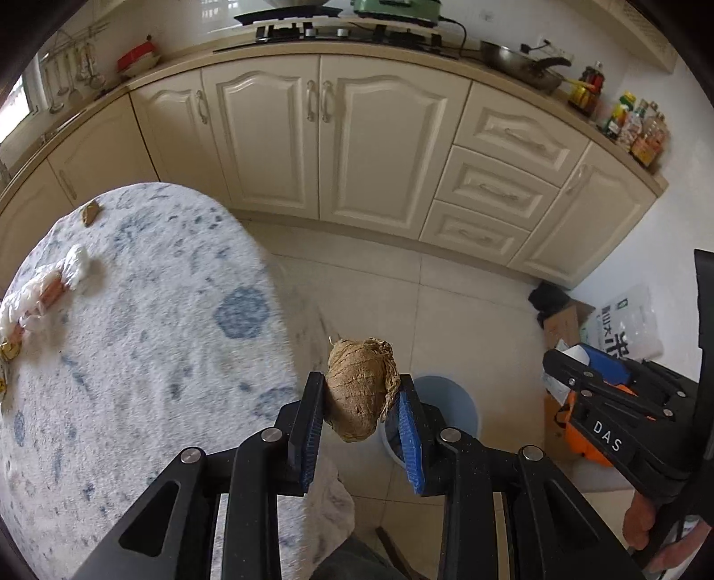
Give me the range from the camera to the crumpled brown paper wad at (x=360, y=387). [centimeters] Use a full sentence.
Looking through the camera, the crumpled brown paper wad at (x=360, y=387) is about 10.7 cm away.

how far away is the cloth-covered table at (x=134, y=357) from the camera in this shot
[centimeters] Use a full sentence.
The distance between the lens and the cloth-covered table at (x=134, y=357) is 16.6 cm.

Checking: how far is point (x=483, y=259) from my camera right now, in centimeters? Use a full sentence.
Looking through the camera, point (x=483, y=259) is about 106.5 cm away.

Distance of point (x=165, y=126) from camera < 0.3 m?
no

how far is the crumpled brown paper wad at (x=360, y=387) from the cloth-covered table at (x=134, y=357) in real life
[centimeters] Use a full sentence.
The crumpled brown paper wad at (x=360, y=387) lies at a distance from the cloth-covered table at (x=134, y=357) of about 18.8 cm.

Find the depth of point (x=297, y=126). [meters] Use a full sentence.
The camera sees point (x=297, y=126) at a depth of 0.726 m.

